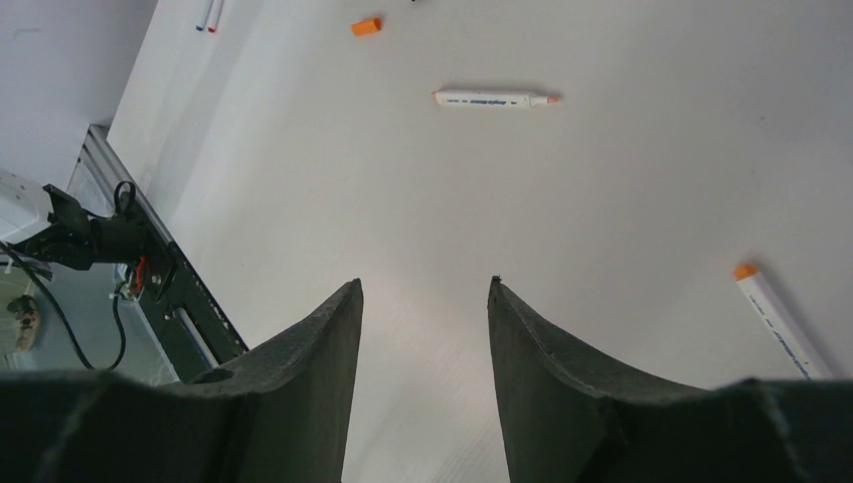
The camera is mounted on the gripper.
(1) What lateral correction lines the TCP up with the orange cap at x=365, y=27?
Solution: That's 6.2 cm left.
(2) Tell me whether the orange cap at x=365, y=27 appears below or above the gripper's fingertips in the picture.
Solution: In the picture, the orange cap at x=365, y=27 is above the gripper's fingertips.
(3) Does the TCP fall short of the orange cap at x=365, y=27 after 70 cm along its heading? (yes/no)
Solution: No
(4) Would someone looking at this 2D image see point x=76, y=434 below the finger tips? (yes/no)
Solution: Yes.
